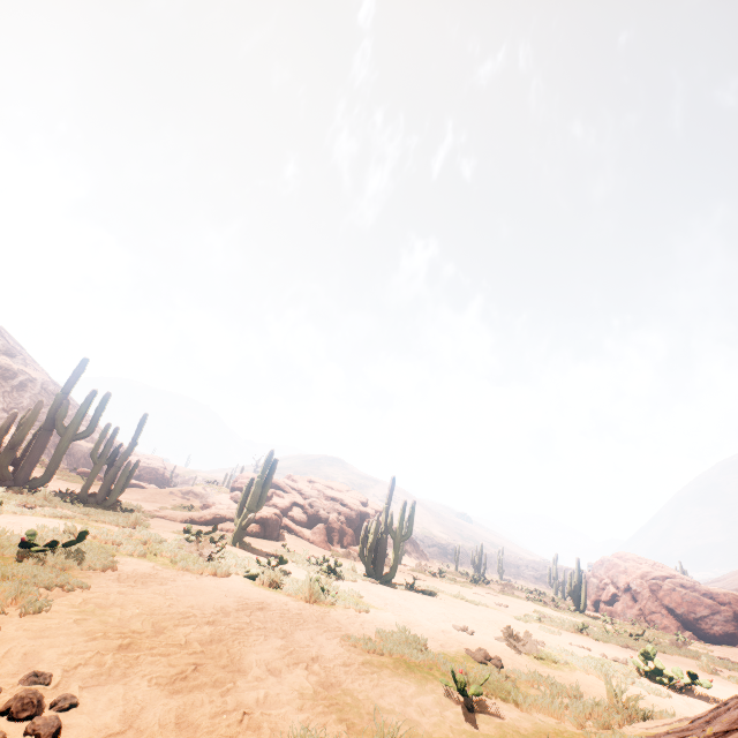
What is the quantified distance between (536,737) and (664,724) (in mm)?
1489

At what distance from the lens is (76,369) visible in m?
16.2

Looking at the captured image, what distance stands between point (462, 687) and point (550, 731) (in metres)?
0.99

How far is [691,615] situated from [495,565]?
47.0 meters

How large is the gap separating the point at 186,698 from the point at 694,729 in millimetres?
4178

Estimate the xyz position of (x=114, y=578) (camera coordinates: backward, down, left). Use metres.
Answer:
(-5.48, 3.11, 3.78)

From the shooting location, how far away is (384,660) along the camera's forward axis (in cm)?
475

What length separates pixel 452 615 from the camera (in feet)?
32.5

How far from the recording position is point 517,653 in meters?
6.94

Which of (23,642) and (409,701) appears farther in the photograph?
(409,701)

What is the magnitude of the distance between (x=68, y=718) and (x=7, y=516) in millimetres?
7770

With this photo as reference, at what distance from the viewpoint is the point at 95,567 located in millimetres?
5574

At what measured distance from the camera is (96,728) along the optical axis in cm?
219

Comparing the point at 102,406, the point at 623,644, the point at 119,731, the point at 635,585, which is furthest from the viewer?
the point at 635,585

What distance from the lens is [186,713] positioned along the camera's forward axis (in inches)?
101

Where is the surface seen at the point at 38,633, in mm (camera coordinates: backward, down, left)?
(-3197, 2293, 2863)

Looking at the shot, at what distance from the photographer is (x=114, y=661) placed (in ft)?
9.83

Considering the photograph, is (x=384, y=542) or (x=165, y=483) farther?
(x=165, y=483)

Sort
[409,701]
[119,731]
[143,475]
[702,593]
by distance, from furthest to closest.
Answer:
[143,475] > [702,593] > [409,701] > [119,731]

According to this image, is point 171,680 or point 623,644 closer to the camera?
point 171,680

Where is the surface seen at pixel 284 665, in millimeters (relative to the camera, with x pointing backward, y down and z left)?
(-3754, 3021, 862)

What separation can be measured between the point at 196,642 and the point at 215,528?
846cm

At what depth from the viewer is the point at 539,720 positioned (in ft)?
12.7
